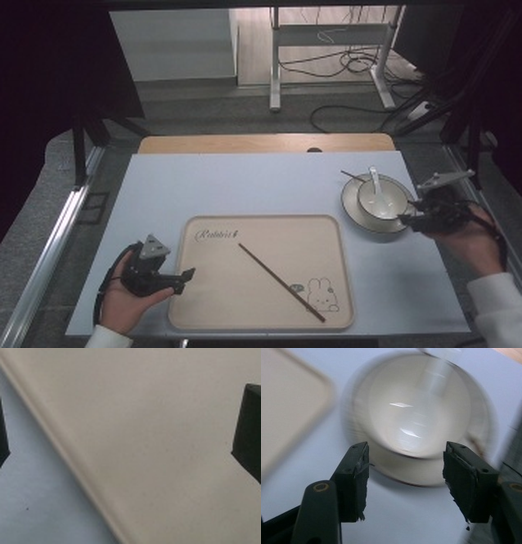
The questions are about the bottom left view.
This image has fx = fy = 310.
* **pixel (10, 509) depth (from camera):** 5.5in
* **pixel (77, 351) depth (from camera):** 6.6in
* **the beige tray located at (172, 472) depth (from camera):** 6.0in
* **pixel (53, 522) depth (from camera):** 5.5in
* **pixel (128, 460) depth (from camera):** 6.0in
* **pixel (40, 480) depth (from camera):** 5.7in
